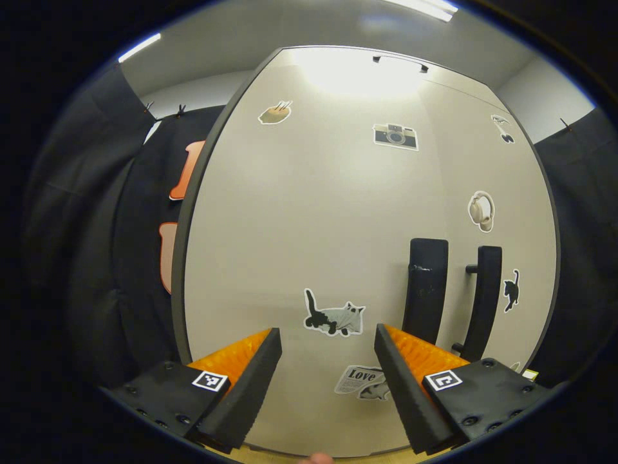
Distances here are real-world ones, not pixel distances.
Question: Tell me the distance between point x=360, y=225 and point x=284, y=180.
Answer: approx. 9cm

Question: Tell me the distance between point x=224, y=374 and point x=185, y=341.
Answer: approx. 13cm

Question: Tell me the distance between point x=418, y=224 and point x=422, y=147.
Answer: approx. 11cm

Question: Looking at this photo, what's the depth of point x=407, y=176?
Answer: approx. 19cm

